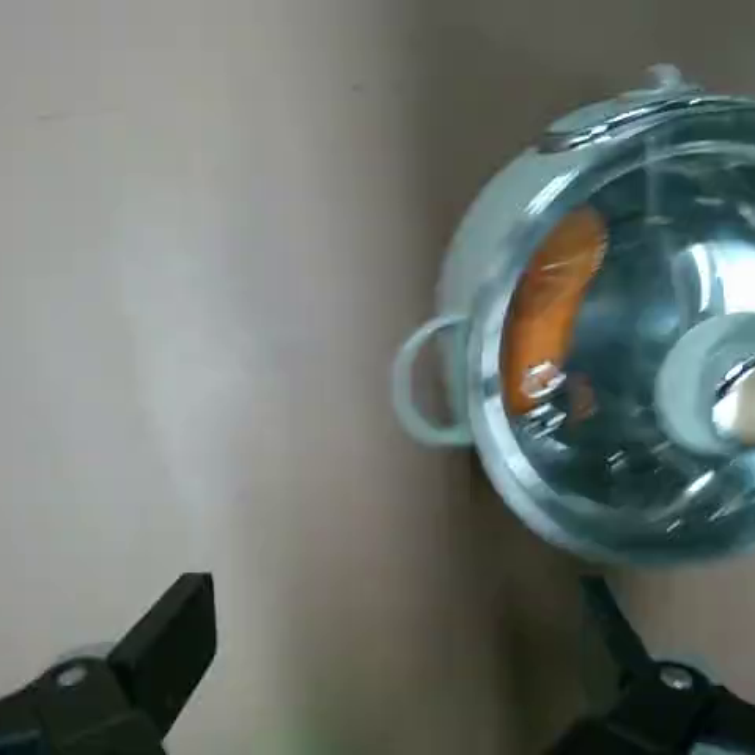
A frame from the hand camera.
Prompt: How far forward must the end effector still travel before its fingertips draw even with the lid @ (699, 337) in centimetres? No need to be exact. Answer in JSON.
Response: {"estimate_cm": 13}

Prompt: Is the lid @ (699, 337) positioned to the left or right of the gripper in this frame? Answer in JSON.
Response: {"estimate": "right"}

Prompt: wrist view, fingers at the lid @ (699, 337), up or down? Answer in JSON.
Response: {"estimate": "up"}

